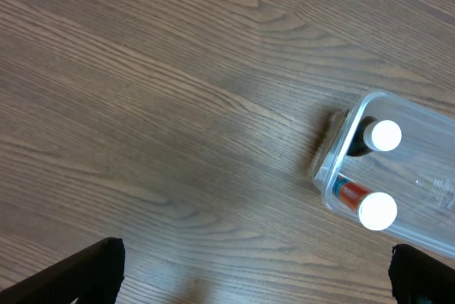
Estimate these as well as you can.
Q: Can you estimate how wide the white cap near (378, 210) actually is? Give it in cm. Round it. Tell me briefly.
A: About 3 centimetres.
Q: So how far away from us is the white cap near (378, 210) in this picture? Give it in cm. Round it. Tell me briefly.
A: 24 centimetres, roughly.
